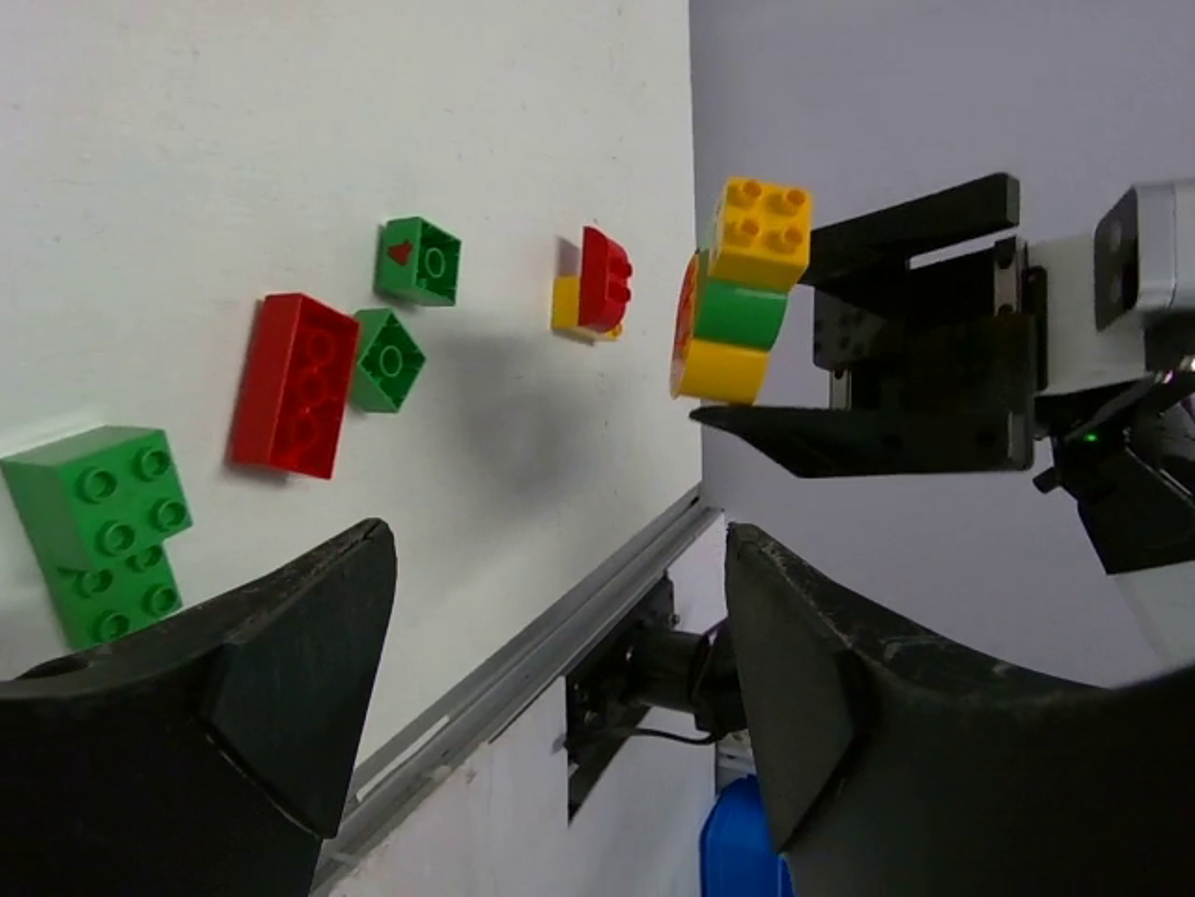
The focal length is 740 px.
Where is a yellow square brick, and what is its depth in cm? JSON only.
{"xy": [766, 219], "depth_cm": 25.8}
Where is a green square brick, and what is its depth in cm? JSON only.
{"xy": [98, 494], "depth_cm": 19.7}
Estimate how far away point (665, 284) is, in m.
0.65
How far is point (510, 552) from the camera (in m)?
0.44
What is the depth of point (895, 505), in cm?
76.1
